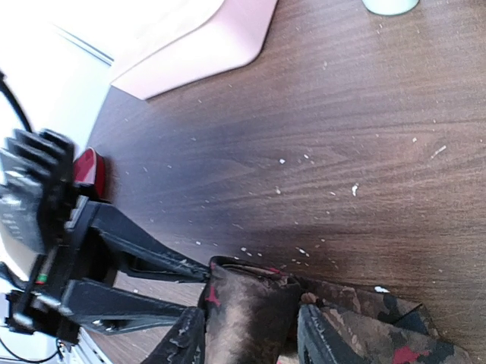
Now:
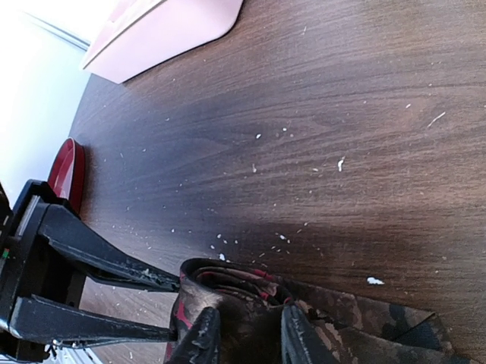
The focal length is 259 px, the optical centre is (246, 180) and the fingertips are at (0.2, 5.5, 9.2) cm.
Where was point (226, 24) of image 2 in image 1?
[252, 53]
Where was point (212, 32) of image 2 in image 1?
[238, 60]
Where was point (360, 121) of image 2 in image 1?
[373, 153]
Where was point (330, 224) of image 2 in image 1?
[344, 241]
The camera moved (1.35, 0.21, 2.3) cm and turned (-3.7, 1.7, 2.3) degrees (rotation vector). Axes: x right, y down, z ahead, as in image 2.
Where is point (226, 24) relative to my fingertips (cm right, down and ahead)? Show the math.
Match in image 1: (252, 53)
Lens distortion: too large to triangulate
Estimated depth ≈ 23.7 cm
Right of the camera ≈ -2.1 cm
Down from the camera ≈ -16.4 cm
From the fingertips = (right, down, depth) - fingertips = (-2.1, -16.4, 23.7) - (0.2, 5.5, 9.2) = (-2.3, -21.9, 14.5) cm
Between the fingers? no
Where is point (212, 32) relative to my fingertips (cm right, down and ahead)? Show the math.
Match in image 1: (238, 60)
Lens distortion: too large to triangulate
Estimated depth ≈ 24.3 cm
Right of the camera ≈ -3.7 cm
Down from the camera ≈ -15.7 cm
From the fingertips = (right, down, depth) - fingertips = (-3.7, -15.7, 24.3) - (0.2, 5.5, 9.2) = (-3.9, -21.2, 15.1) cm
Between the fingers? no
